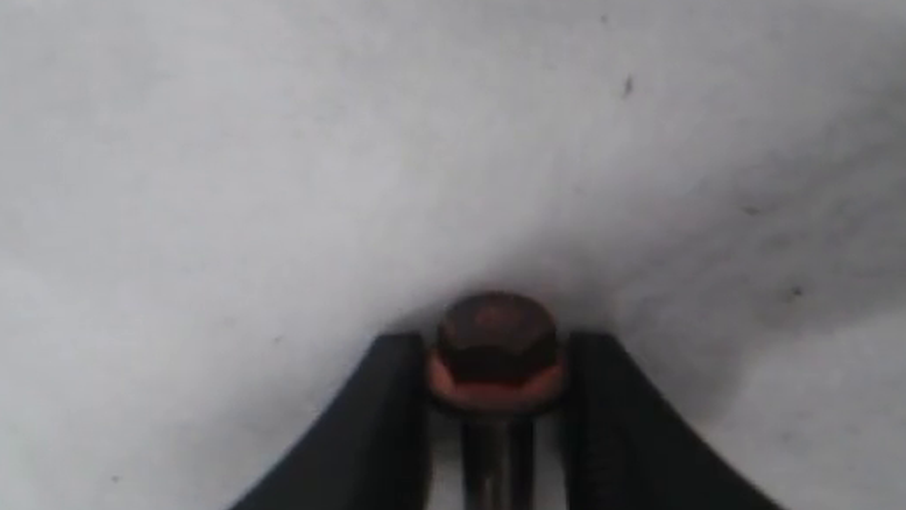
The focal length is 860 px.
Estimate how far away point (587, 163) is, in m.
0.117
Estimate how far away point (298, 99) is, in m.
0.117
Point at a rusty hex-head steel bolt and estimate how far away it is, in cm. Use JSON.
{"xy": [495, 363], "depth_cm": 10.8}
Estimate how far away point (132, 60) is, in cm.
11.6
